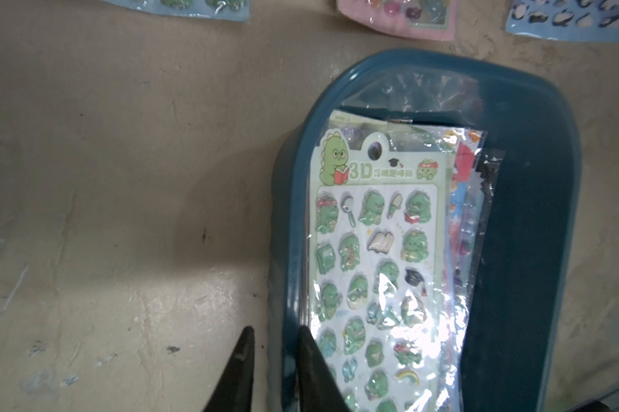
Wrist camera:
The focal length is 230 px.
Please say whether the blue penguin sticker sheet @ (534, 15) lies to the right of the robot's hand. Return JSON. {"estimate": true}
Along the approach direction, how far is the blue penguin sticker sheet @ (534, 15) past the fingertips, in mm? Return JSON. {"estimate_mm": 170}
